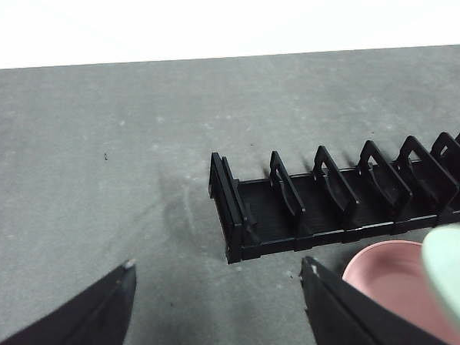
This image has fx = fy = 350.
**Which half of a non-mirrored copy of this photo contains the part of the pink plate at x=387, y=269, left or right?**
Right

**Would cropping away the right half of this picture keep the part of the pink plate at x=387, y=269 in view?**
No

